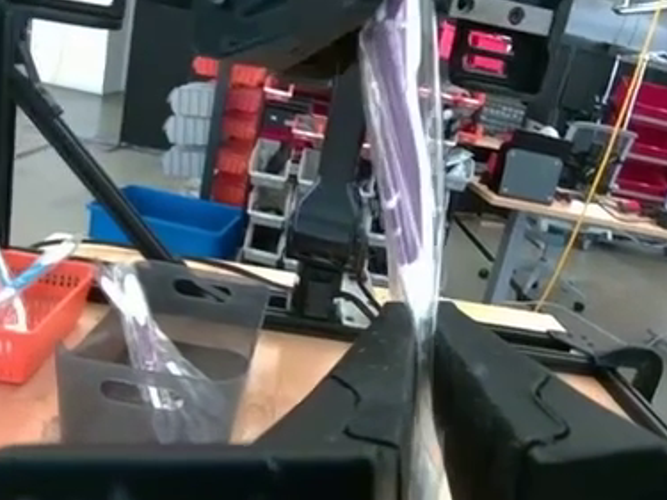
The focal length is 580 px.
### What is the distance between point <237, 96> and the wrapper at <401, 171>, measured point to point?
2.6 m

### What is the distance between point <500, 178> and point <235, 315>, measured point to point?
1.8 m

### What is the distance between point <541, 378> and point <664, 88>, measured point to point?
5.5 m

